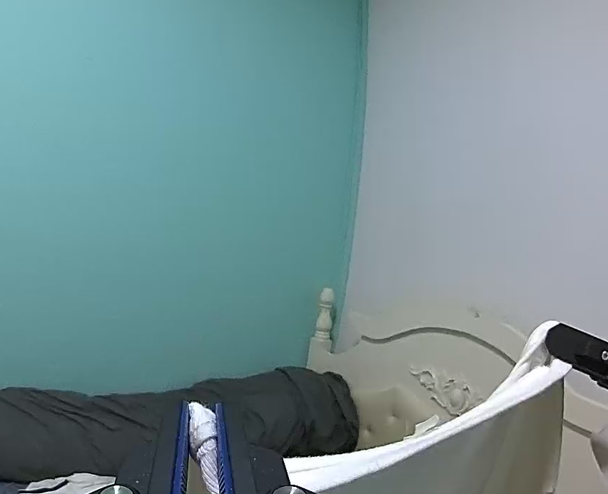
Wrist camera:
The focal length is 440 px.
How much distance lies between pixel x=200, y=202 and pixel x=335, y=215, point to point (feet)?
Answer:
1.5 feet
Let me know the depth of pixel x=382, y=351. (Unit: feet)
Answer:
4.2 feet
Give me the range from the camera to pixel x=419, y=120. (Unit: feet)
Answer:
4.1 feet
